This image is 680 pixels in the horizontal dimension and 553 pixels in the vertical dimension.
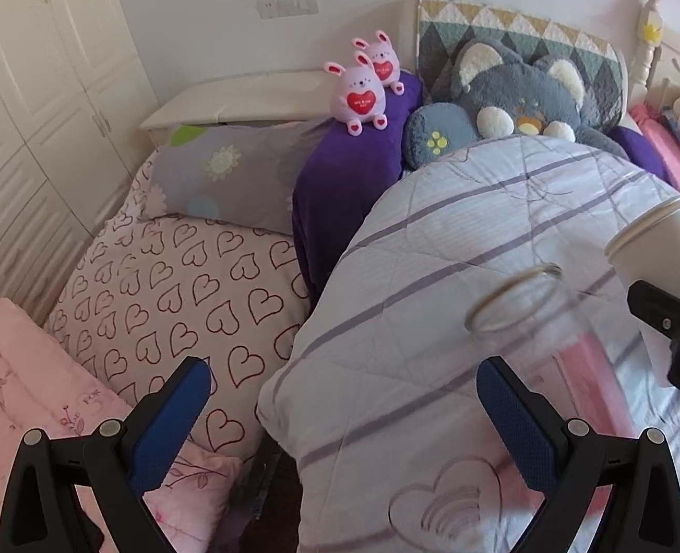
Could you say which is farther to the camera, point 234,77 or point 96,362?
point 234,77

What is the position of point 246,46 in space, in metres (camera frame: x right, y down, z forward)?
(-0.405, -0.979, 1.080)

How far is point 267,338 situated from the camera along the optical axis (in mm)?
676

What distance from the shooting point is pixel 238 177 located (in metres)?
0.84

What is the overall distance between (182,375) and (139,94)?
187.8cm

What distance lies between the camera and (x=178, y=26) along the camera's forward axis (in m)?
1.02

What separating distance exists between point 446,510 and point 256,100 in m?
1.22

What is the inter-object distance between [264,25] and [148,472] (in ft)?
4.66

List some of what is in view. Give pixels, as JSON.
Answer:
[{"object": "white wardrobe", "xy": [24, 79]}]

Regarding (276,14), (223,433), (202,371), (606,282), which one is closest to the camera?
(202,371)

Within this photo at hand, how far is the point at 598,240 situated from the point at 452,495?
24.2 centimetres

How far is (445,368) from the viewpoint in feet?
0.59

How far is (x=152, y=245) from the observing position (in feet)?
2.94

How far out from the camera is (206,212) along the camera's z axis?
89.7 centimetres

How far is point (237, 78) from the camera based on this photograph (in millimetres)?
1205

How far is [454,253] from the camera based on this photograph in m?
0.23

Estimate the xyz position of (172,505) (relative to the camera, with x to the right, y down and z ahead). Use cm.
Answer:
(-26.3, 36.3, 36.1)

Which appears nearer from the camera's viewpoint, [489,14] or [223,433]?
[223,433]
